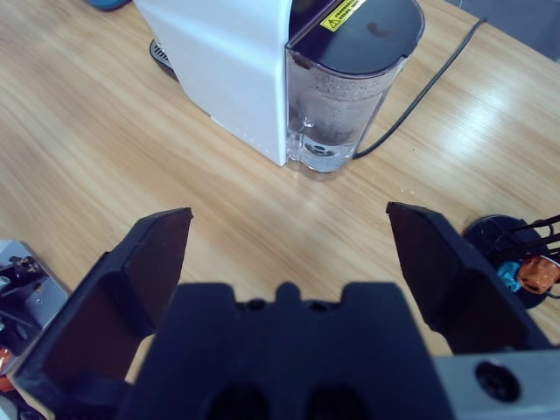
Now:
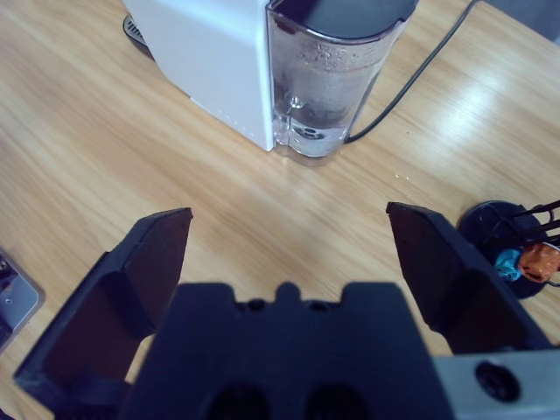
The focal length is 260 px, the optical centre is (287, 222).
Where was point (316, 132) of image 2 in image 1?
[325, 149]
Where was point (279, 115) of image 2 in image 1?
[292, 134]
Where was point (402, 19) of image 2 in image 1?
[405, 55]
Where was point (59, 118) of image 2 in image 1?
[89, 133]
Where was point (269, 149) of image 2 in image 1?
[281, 164]
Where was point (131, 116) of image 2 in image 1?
[156, 132]
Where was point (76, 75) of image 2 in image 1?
[105, 93]
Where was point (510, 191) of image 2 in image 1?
[512, 206]
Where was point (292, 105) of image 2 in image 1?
[305, 124]
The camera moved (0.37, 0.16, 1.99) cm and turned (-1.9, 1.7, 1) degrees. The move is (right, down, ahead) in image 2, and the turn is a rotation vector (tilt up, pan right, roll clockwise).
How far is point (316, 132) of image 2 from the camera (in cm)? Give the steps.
Match in image 1: (325, 149)
Lens distortion: small
Without the rotation = (325, 149) rotated by (1.9, -1.7, -1) degrees = (316, 139)
Disparity in y = 139 - 132 = 7 px, too small to triangulate
Depth by eye ≈ 24.7 cm
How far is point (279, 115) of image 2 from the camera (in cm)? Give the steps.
Match in image 1: (292, 134)
Lens distortion: small
Without the rotation = (292, 134) rotated by (1.9, -1.7, -1) degrees = (283, 124)
Disparity in y = 124 - 115 = 9 px, too small to triangulate
Depth by eye ≈ 24.9 cm
